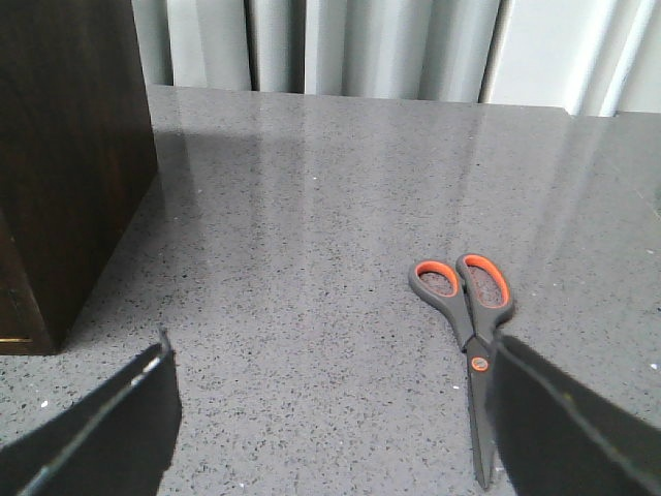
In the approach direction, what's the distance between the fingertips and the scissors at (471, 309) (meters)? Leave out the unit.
0.232

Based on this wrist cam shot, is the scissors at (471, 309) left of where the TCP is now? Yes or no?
no

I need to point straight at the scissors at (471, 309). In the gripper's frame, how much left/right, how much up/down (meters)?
right: 0.104; down: 0.111

